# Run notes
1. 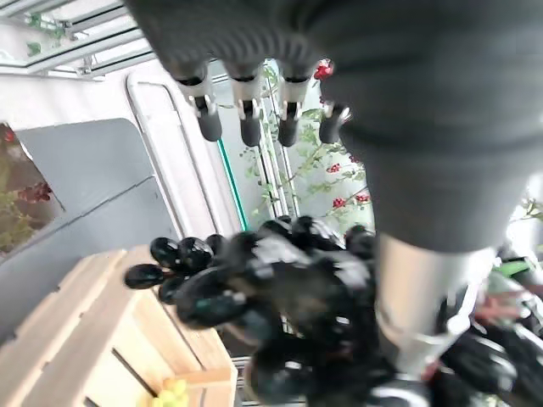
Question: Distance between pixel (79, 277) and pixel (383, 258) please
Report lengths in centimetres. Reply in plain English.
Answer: The distance separating pixel (79, 277) and pixel (383, 258) is roughly 44.2 centimetres.

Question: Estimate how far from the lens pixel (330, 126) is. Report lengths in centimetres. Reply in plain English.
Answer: The camera depth at pixel (330, 126) is 15.7 centimetres.

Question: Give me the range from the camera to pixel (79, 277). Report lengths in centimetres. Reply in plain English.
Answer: From the lens, pixel (79, 277) is about 37.6 centimetres away.

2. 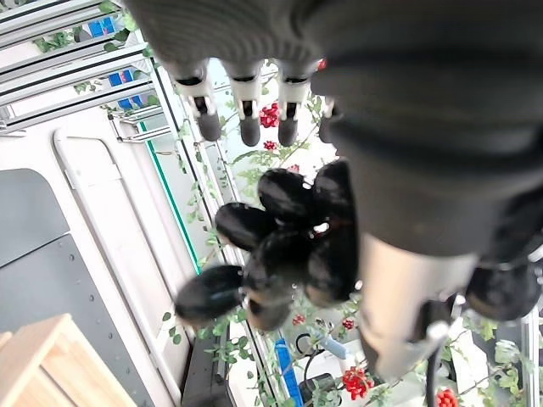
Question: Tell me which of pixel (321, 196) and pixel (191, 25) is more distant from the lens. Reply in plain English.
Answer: Between pixel (321, 196) and pixel (191, 25), the more distant from the lens is pixel (321, 196).

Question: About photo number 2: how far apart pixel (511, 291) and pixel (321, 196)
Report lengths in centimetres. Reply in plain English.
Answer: From pixel (511, 291) to pixel (321, 196) it is 6.3 centimetres.

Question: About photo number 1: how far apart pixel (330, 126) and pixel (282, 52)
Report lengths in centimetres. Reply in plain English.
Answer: Straight-line distance, pixel (330, 126) to pixel (282, 52): 8.8 centimetres.

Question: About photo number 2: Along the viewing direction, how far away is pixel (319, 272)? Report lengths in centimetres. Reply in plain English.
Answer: Along the camera's viewing axis, pixel (319, 272) is 9.3 centimetres out.

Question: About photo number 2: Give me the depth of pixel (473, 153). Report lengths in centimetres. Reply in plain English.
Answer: The distance between the camera and pixel (473, 153) comes out to 4.8 centimetres.

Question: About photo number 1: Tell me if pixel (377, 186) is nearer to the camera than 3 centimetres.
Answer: No.

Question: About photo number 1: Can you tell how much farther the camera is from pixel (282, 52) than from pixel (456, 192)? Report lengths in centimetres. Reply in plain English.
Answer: The depth offset of pixel (282, 52) relative to pixel (456, 192) is 2.3 centimetres.

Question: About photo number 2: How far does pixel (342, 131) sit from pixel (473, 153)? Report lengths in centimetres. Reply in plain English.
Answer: Measured point to point, pixel (473, 153) and pixel (342, 131) are 2.6 centimetres apart.

